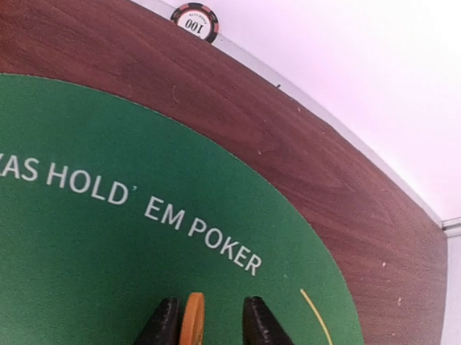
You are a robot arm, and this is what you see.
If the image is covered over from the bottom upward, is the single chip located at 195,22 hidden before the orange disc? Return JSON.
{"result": "no"}
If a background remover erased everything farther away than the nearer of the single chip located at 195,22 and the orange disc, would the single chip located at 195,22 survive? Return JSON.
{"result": "no"}
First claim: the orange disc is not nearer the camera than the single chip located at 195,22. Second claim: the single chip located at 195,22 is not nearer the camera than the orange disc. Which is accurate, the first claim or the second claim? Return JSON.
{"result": "the second claim"}
